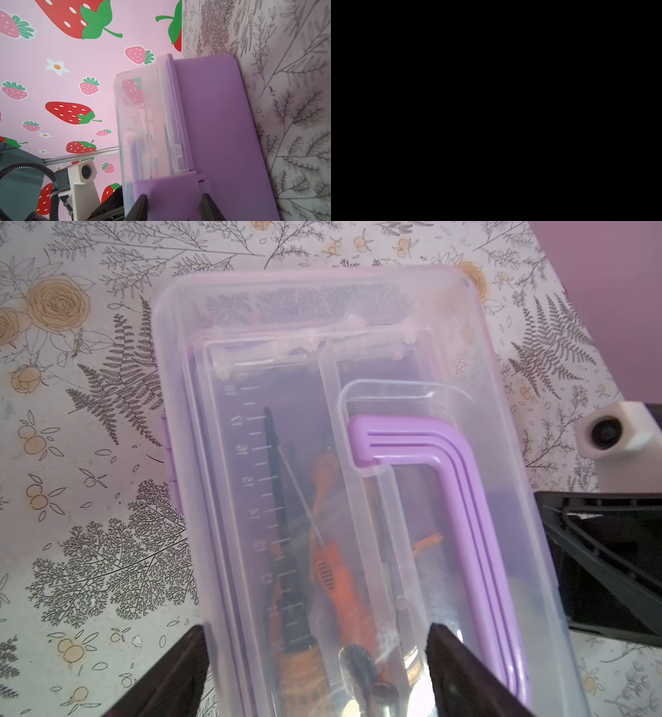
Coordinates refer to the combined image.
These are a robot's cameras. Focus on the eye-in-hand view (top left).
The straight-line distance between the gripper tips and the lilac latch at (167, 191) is 0.008 metres.
